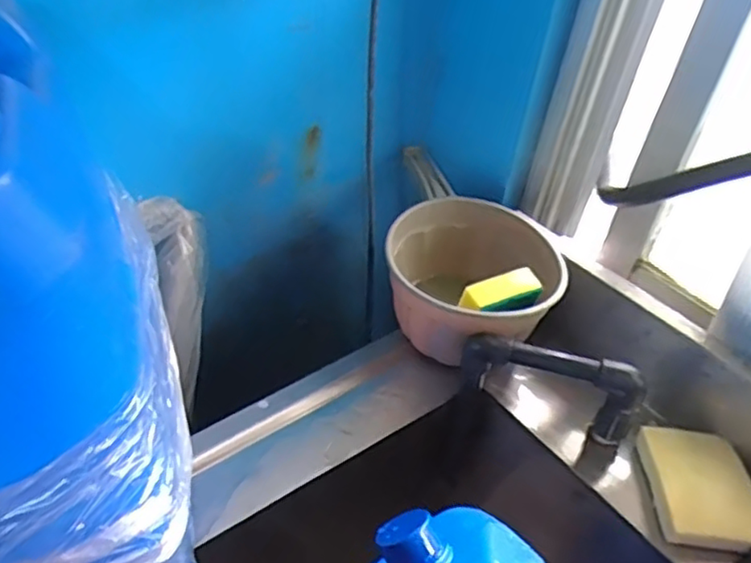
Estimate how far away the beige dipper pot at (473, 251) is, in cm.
70.5
